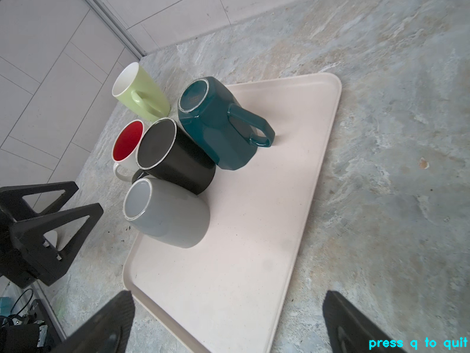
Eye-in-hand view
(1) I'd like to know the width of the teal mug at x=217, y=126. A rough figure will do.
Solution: 76 mm
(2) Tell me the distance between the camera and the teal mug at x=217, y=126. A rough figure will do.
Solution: 257 mm
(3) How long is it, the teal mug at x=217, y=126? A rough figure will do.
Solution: 131 mm
